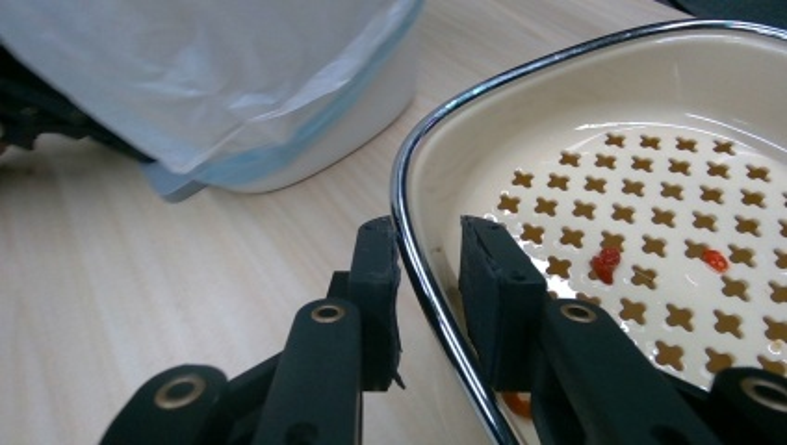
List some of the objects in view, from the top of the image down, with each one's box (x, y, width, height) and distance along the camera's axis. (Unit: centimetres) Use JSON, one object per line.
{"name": "small red food piece", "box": [590, 247, 32, 39], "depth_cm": 18.0}
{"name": "small red food piece", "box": [702, 248, 27, 25], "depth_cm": 18.0}

